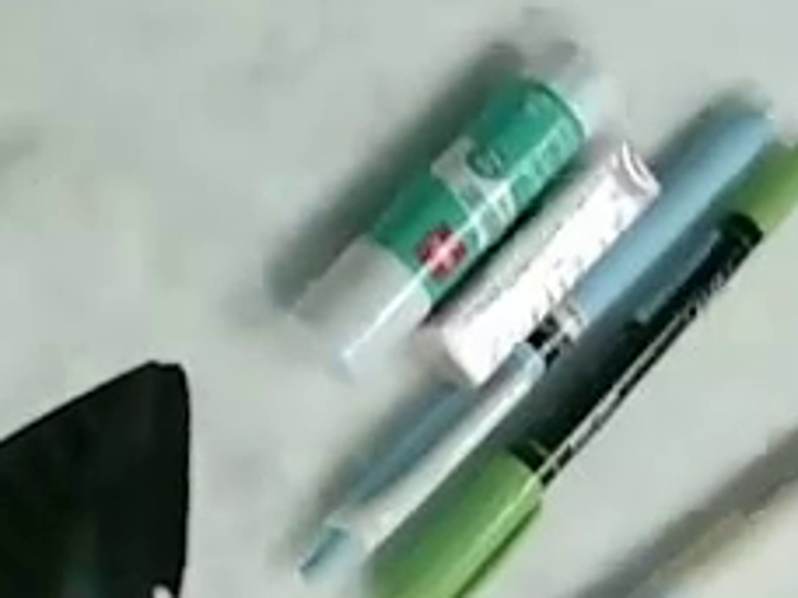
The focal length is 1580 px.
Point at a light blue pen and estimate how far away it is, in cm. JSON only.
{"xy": [726, 141], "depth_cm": 34.8}
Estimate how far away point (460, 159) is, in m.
0.317
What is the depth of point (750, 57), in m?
0.360
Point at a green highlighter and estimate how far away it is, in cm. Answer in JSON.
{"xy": [484, 508], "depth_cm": 31.6}
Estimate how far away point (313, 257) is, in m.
0.319
